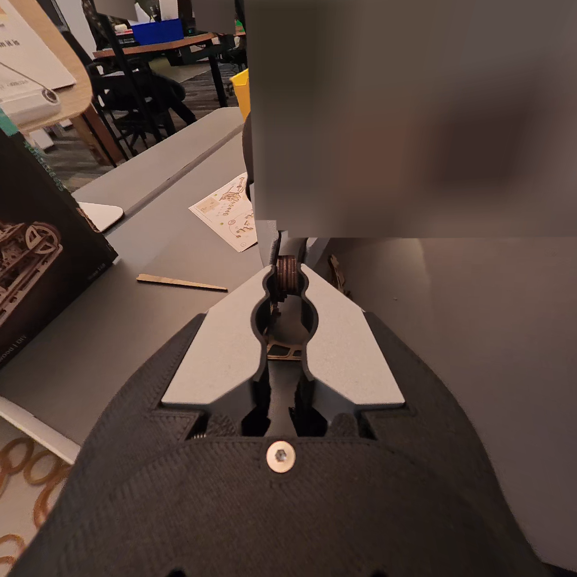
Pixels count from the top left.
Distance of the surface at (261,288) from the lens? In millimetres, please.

111

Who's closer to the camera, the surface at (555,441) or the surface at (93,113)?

surface at (555,441)

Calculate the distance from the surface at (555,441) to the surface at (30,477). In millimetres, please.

309

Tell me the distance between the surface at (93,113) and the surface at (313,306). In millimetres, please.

2672

